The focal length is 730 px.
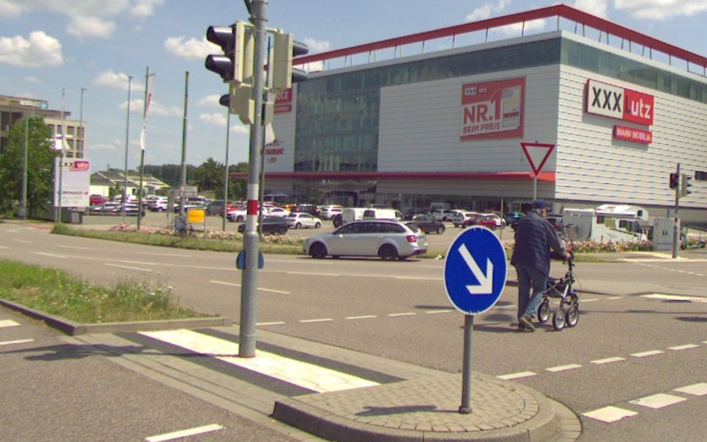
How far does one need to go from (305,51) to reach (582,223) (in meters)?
41.1

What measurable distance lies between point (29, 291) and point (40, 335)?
244 centimetres

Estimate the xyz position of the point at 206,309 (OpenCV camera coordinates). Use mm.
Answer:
(-1946, 1138, 9822)

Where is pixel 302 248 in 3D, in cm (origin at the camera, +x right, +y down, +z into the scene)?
(-205, 109, 2985)

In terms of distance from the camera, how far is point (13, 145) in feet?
233

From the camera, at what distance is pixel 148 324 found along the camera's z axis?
29.0 feet

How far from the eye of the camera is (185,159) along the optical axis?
4512cm

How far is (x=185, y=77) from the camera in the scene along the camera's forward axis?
4491 cm

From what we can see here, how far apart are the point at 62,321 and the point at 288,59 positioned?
4.05 metres

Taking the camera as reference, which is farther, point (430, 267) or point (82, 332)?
point (430, 267)

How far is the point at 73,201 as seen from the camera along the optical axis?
218 ft

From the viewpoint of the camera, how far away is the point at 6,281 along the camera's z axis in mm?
12705

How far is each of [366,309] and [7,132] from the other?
231 ft

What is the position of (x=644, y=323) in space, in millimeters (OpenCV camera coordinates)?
(3976, 1339, 9858)

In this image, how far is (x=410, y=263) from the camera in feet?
74.9

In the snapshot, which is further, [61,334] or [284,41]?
[61,334]

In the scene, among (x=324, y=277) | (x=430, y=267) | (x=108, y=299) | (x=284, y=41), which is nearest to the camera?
(x=284, y=41)

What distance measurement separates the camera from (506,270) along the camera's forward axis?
5.14 m

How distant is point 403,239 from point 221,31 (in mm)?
18569

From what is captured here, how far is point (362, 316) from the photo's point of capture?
10.3 metres

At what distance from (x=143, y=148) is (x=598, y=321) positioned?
4547 cm

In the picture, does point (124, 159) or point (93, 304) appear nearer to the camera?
point (93, 304)

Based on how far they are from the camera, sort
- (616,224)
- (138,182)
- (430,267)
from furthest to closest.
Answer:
(138,182), (616,224), (430,267)
